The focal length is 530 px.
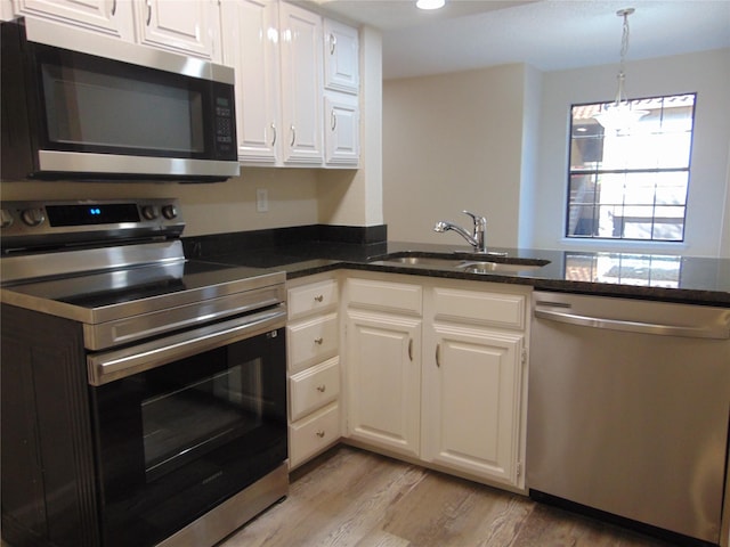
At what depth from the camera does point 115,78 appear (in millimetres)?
1629

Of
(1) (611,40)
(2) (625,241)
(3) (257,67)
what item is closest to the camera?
(3) (257,67)

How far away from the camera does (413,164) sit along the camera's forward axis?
5641 millimetres

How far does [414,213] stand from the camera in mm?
5715

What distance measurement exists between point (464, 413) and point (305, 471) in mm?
761

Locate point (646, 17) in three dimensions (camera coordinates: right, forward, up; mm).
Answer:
(1915, 3584, 1744)

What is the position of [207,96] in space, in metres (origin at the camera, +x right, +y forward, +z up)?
(-0.57, 1.91, 0.64)

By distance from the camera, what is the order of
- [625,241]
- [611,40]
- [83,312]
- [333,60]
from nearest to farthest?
[83,312] → [333,60] → [611,40] → [625,241]

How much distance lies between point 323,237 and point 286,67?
3.37ft

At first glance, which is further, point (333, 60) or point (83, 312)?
point (333, 60)

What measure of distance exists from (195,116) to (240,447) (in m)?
1.18

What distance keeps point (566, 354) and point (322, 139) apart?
152cm

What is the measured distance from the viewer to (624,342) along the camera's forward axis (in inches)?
69.1

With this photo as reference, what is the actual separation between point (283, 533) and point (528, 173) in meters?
4.26

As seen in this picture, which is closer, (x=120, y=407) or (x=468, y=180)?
(x=120, y=407)

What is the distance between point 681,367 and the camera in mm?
1679

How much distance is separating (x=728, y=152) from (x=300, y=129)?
4.04 meters

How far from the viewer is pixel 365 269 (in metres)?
2.25

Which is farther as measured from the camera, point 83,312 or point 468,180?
point 468,180

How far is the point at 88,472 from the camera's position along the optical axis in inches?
56.0

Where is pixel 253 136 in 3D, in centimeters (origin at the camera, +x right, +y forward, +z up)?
(-47, 224, 58)

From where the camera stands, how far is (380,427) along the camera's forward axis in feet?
7.70

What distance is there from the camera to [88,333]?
1339 mm
